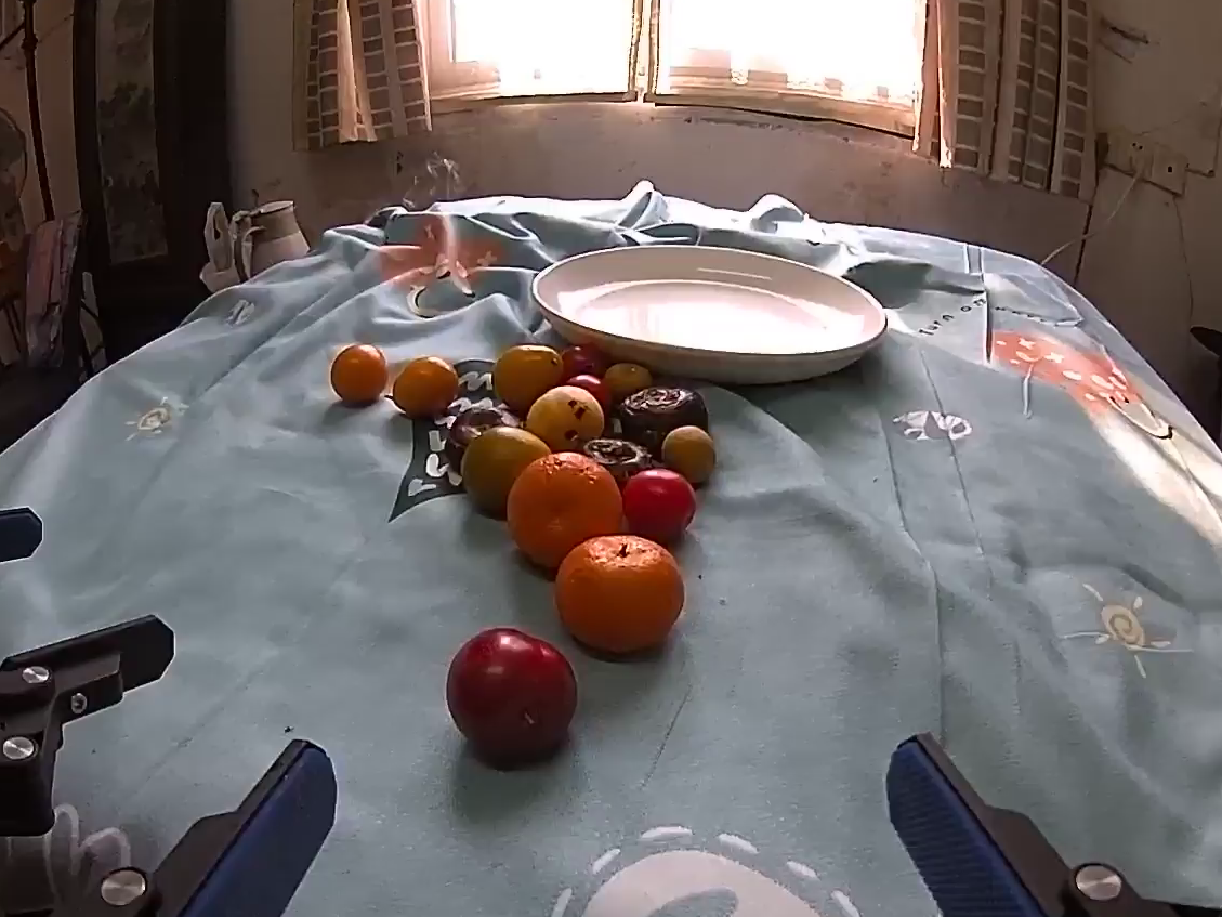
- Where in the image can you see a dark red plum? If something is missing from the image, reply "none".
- (512, 695)
